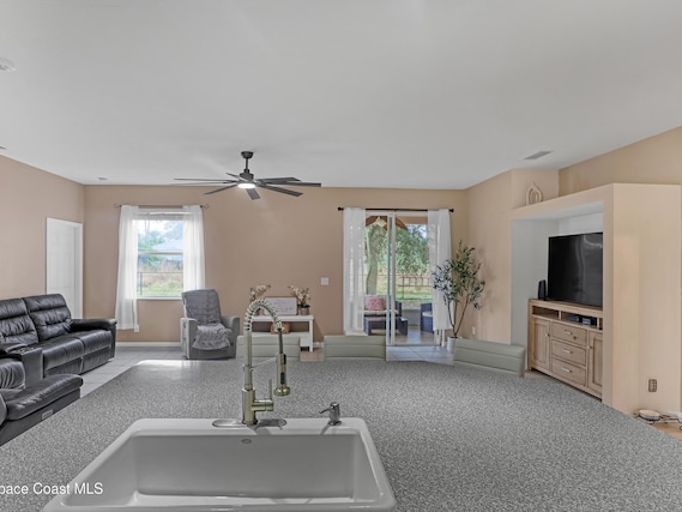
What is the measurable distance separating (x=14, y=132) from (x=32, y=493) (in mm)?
4158

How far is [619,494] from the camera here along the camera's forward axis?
96 centimetres

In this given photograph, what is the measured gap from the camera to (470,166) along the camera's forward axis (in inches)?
209

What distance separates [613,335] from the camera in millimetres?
3775

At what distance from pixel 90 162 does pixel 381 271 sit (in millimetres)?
4551

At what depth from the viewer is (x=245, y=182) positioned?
14.1 feet

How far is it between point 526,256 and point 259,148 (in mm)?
3754

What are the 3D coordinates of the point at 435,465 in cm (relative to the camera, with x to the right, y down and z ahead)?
(24, 54, 107)

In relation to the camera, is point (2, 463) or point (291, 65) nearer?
point (2, 463)

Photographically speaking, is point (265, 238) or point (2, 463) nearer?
point (2, 463)

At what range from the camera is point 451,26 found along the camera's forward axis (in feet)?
7.05

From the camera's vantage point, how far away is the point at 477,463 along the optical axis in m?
1.09

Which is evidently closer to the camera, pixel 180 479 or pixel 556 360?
pixel 180 479

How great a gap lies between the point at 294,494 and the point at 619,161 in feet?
16.1

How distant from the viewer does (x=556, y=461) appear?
43.8 inches

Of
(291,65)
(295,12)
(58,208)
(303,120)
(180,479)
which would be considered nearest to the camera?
(180,479)

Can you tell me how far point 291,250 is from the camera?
6.80 metres

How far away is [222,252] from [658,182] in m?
5.70

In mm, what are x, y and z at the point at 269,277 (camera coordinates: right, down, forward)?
(-1210, 360, 6758)

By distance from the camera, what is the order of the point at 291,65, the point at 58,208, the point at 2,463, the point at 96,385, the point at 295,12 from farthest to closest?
the point at 58,208 > the point at 96,385 > the point at 291,65 > the point at 295,12 > the point at 2,463

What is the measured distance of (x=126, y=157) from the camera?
4762mm

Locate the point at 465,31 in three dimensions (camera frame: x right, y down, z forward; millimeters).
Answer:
(658, -1190, 2193)

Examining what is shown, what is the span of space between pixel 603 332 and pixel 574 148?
1948 mm
